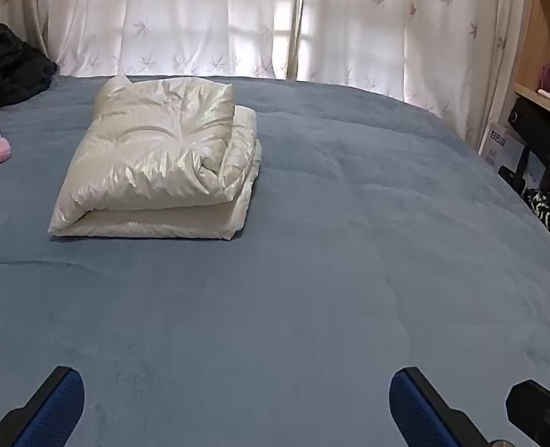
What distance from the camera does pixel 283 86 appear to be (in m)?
1.27

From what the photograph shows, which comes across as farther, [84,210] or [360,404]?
[84,210]

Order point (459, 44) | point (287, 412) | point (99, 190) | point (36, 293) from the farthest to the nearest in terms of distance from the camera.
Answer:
point (459, 44) > point (99, 190) > point (36, 293) > point (287, 412)

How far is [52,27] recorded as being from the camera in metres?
1.16

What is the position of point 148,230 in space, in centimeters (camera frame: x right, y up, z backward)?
(-17.3, -0.8, -48.5)

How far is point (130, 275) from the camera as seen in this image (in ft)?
1.39

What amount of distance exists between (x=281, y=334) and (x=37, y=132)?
0.81 meters

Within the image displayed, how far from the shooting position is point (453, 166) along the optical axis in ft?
2.90

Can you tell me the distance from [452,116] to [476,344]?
3.801ft

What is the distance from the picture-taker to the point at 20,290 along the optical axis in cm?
37.0

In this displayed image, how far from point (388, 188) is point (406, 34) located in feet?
3.06

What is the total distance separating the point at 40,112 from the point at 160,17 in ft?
2.07

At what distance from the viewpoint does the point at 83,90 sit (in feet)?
3.62

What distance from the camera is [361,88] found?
140.2cm

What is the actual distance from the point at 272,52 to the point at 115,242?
45.59 inches

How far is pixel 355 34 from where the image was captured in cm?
127.7

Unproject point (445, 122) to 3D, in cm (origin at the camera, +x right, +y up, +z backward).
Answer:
(69.1, 42.0, -133.8)

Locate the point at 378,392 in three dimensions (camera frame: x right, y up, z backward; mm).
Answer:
(109, -167, -336)

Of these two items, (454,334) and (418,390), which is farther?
(454,334)

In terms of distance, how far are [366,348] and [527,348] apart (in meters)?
0.26

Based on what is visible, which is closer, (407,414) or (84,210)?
(407,414)

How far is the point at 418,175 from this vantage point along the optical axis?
786 millimetres

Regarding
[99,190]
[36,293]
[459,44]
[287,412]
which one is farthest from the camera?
[459,44]
